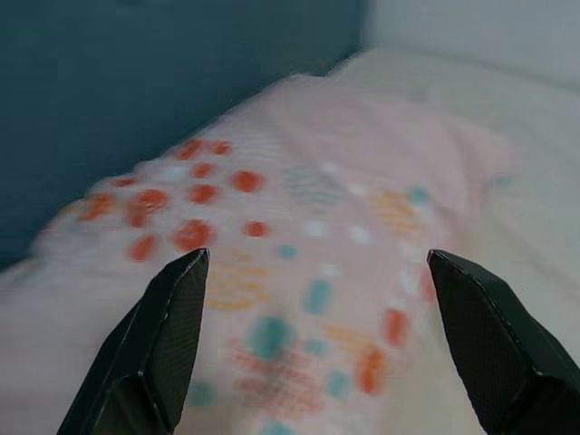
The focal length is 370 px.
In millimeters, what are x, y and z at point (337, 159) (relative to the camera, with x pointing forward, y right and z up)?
(391, 51, 58)

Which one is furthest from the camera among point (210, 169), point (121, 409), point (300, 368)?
point (210, 169)

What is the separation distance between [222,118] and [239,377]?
0.314m

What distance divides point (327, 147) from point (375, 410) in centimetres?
25.4

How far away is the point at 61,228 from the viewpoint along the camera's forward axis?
341mm

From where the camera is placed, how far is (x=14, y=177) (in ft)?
1.072

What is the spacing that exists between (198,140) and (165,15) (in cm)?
14.0

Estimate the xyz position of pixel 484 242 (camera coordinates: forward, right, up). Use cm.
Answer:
(47.0, 25.0, -3.7)

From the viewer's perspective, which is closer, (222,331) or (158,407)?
(158,407)

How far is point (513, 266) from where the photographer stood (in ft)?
1.460

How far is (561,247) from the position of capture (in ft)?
1.521

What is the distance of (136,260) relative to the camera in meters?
0.297

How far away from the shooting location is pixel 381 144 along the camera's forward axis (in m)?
0.418

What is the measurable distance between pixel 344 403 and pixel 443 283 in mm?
188

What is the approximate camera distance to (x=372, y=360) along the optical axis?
0.277 m

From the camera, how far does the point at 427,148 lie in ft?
1.410

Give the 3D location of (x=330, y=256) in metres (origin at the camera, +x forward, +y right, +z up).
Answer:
(0.309, 0.034, -0.035)

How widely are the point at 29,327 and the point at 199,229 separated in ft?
0.462

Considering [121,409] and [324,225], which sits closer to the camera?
[121,409]

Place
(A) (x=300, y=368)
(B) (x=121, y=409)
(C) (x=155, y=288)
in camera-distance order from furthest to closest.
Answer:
(A) (x=300, y=368)
(C) (x=155, y=288)
(B) (x=121, y=409)

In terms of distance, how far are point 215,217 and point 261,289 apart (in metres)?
0.081

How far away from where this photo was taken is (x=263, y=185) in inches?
13.87

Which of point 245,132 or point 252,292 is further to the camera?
point 245,132
